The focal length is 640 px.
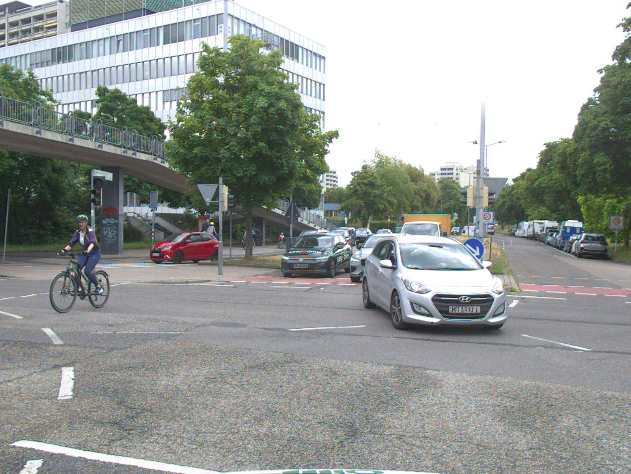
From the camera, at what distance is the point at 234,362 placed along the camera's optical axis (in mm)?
7350

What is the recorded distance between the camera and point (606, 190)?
144ft

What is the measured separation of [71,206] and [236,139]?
85.5 feet

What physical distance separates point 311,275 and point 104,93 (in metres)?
32.4

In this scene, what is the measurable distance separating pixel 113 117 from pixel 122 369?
42990 mm

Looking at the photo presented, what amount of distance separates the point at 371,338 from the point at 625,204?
42.3 meters

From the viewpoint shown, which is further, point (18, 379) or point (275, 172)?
point (275, 172)

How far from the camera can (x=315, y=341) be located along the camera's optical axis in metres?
9.18

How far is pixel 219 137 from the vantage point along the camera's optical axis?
81.8 feet

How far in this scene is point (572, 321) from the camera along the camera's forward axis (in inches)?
459

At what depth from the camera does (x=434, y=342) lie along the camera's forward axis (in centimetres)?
920

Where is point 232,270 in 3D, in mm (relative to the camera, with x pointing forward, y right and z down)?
(24455, -3191, 1238)

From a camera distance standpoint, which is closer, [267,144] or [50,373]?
[50,373]

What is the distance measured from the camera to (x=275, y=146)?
25.4 metres

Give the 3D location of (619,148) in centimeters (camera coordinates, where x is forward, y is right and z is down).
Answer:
(3756, 1769, -493)

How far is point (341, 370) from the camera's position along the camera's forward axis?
7.11 metres

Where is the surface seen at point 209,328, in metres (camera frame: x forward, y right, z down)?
(10.32, -1.73, 1.42)

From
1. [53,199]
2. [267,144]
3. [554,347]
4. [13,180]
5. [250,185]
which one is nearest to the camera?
[554,347]

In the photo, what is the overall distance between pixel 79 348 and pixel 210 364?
2.02 m

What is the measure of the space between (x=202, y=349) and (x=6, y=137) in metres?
22.0

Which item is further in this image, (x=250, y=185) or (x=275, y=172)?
(x=250, y=185)

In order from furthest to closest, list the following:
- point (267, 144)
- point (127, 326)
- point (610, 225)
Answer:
point (610, 225)
point (267, 144)
point (127, 326)

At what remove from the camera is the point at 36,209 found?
41.7 meters
